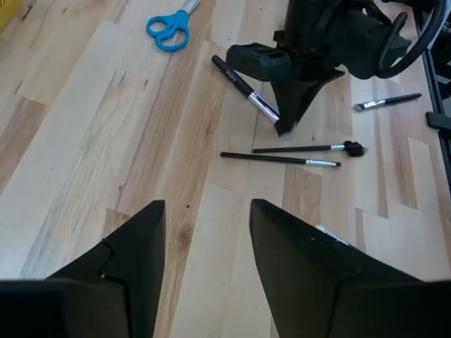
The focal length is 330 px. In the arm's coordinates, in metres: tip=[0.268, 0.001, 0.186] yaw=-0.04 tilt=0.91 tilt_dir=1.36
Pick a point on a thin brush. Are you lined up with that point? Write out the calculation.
Thin brush: pixel (247, 87)
Going straight down, the gripper lands at: (144, 301)
Offset right in the picture ~ 0.108 m
Offset up in the picture ~ 0.246 m
Picture right, in the arm's axes = (cos(yaw), sin(yaw)) = (cos(-0.04), sin(-0.04)) = (0.999, -0.040)
Picture up, in the arm's axes = (-sin(yaw), cos(yaw)) = (0.040, 0.999)
Move = offset right * picture right + offset up * picture up = 0.108 * (0.999, -0.040) + 0.246 * (0.040, 0.999) = (0.118, 0.241) m
Target = tip + move = (0.268, 0.001) + (0.118, 0.241) = (0.386, 0.242) m
Length of the move = sqrt(0.118**2 + 0.241**2) = 0.268 m
Lined up (within 0.02 m)? 0.268 >= 0.02, so no
